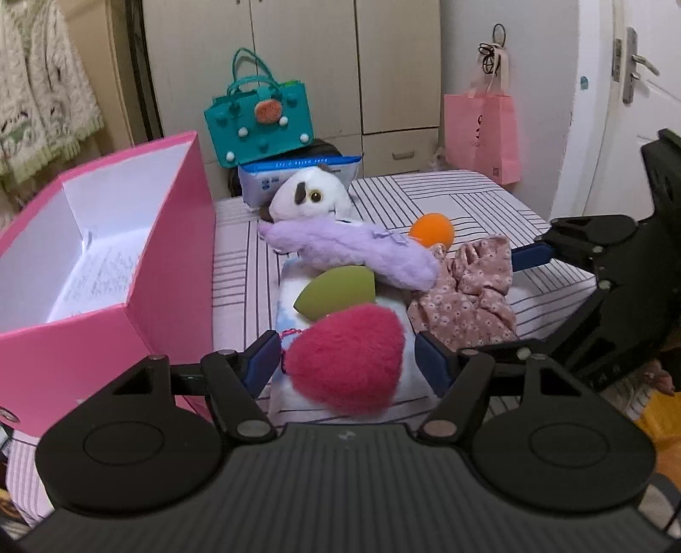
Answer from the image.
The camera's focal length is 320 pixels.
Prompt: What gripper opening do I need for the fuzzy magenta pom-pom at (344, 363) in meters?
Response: roughly 0.06m

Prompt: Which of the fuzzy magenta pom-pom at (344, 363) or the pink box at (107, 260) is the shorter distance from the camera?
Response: Closer: the fuzzy magenta pom-pom

